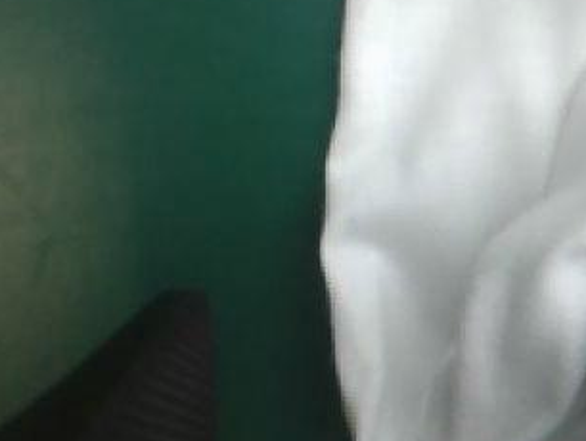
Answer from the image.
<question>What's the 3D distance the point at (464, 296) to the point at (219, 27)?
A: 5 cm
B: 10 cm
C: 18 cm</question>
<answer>A</answer>
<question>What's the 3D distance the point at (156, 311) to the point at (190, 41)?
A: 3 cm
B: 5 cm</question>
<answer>B</answer>
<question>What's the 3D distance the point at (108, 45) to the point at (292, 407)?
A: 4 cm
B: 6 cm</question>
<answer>B</answer>
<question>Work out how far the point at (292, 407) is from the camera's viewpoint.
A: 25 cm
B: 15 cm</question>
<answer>B</answer>
